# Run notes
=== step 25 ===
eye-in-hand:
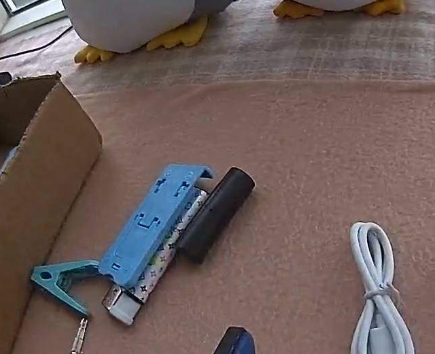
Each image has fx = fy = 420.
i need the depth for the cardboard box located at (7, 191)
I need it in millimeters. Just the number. 223
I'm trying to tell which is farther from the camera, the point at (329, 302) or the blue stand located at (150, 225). blue stand located at (150, 225)
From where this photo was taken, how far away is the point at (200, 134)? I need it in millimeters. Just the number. 272
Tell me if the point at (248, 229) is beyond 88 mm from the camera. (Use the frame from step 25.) yep
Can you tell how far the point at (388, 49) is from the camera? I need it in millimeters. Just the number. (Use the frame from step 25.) 266
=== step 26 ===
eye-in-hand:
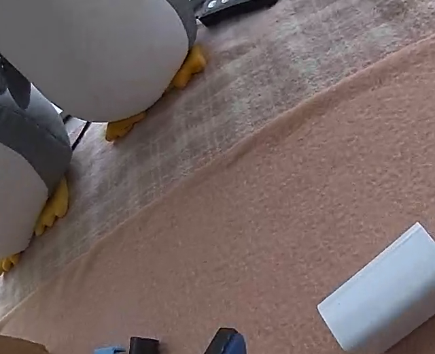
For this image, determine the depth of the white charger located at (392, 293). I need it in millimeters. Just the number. 120
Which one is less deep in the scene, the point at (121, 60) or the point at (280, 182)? point at (280, 182)
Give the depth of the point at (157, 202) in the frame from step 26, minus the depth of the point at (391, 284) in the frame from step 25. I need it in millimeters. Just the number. 110
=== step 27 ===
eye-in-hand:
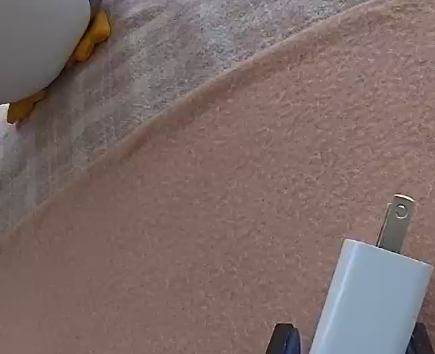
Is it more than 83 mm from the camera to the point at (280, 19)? yep
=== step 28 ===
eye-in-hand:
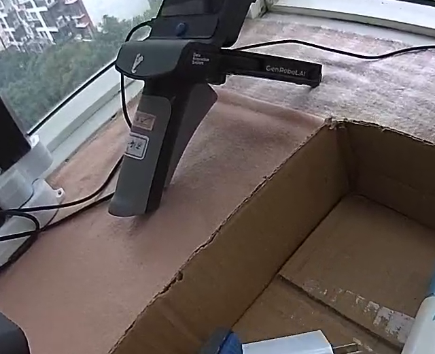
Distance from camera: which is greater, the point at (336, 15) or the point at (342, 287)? point at (336, 15)
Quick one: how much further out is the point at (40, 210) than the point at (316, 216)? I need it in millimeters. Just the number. 118
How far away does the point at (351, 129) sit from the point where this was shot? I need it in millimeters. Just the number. 241
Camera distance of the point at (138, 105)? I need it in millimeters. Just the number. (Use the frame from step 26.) 311
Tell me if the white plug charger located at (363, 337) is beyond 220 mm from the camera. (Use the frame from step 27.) nope
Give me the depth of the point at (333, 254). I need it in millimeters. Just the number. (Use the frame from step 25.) 187
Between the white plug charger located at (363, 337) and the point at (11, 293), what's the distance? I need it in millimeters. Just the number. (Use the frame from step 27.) 217
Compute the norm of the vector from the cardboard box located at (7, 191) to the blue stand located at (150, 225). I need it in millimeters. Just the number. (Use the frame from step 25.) 90
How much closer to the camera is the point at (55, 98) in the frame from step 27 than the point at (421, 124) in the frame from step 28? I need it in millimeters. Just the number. 43
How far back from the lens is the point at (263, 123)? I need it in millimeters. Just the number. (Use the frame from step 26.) 241
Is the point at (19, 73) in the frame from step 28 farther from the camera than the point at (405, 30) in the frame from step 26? yep
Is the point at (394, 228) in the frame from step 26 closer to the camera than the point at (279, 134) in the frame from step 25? yep
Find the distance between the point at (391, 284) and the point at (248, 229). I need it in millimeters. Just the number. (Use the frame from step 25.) 79
